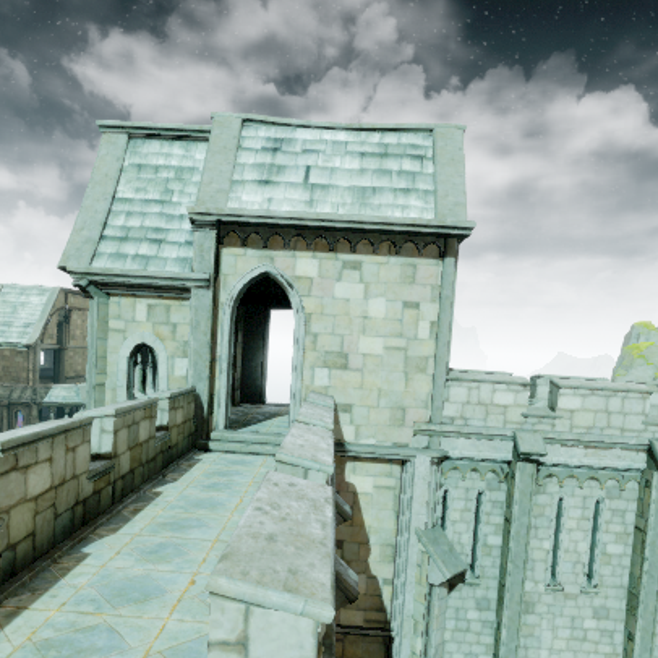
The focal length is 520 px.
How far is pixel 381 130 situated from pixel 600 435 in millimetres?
9710

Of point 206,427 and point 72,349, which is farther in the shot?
point 72,349

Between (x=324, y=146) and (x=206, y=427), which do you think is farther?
(x=324, y=146)

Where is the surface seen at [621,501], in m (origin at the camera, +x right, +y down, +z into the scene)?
(7.68, 4.55, 13.38)

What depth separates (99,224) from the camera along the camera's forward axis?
1384 centimetres

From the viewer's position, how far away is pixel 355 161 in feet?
45.4

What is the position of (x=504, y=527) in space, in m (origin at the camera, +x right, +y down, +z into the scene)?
(4.63, 5.24, 13.27)

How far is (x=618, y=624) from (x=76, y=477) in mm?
14128

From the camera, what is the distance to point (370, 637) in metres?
13.1

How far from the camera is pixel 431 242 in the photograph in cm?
1341

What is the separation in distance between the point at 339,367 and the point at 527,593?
7904mm

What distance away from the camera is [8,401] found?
4799cm

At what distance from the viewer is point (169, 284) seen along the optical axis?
13076mm

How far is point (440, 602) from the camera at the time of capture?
12.6 metres

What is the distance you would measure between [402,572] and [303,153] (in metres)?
11.2

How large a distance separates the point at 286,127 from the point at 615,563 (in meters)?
14.5

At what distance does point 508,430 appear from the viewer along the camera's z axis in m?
13.1

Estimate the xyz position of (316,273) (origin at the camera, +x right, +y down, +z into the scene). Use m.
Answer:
(-0.32, -1.38, 13.48)

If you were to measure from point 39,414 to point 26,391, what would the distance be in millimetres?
4757

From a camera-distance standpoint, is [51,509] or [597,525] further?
[597,525]

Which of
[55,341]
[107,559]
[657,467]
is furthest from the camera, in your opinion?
[55,341]

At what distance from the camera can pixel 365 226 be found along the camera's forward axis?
1285 centimetres

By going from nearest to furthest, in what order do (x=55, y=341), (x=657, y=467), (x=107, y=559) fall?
(x=107, y=559)
(x=657, y=467)
(x=55, y=341)
